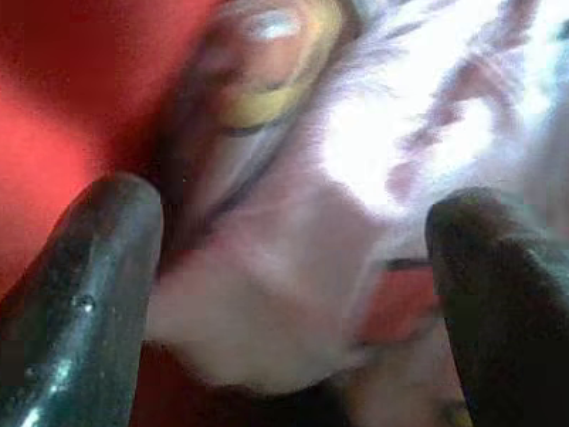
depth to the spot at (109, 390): 7 cm
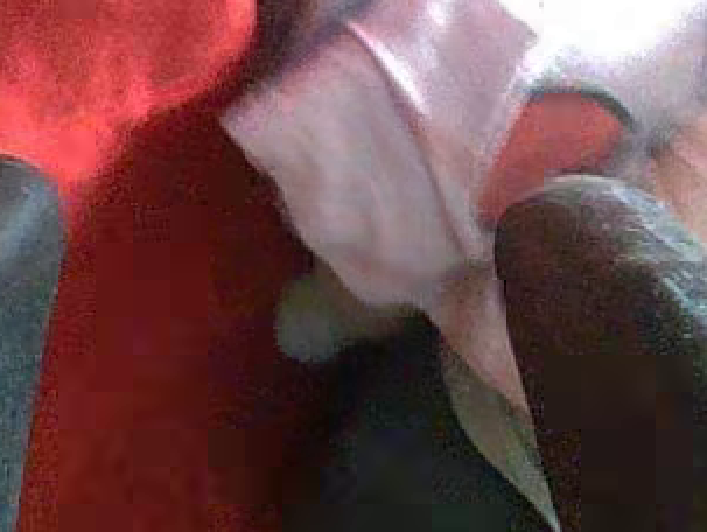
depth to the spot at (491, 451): 46 cm
